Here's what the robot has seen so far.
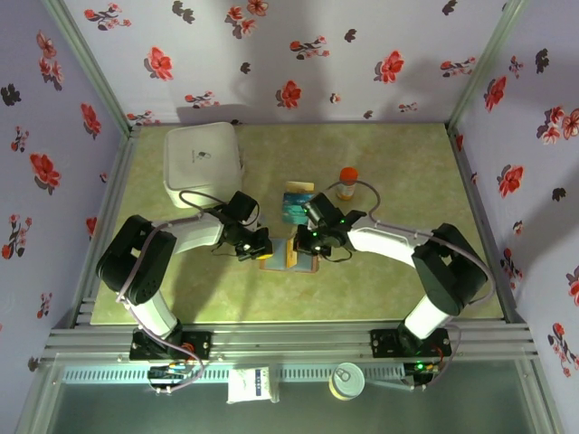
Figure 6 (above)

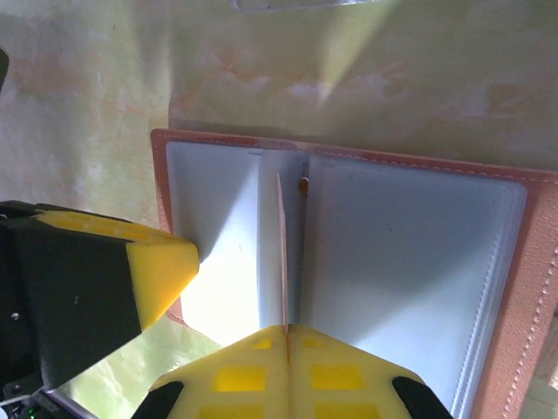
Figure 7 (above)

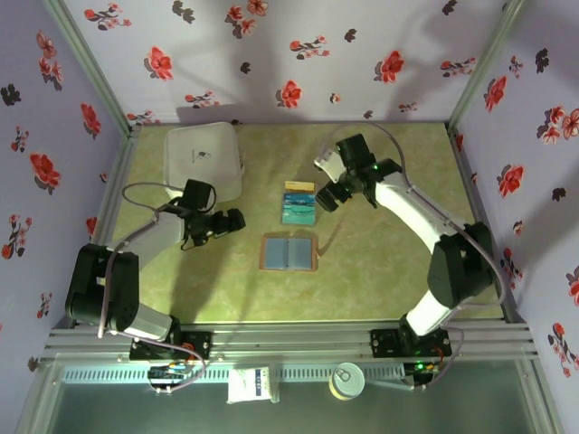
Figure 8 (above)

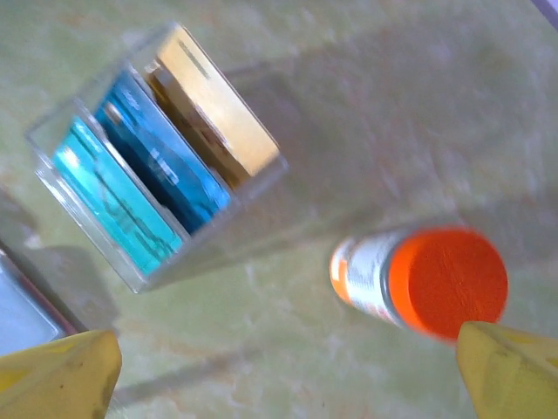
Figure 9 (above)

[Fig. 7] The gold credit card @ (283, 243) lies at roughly 12.8 cm from the camera.
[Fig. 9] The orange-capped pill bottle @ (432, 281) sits 15.0 cm from the camera.
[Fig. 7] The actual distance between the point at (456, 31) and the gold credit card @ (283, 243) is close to 8.6 cm.
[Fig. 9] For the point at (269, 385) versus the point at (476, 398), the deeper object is the point at (269, 385).
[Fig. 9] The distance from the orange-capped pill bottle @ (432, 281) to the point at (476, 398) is 6.8 cm.
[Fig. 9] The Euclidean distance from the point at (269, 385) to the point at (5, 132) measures 24.4 cm.
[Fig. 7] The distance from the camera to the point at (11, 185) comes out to 27.0 cm.
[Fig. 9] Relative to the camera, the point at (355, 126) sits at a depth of 26.8 cm.
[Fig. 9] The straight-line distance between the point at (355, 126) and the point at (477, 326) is 20.6 cm.
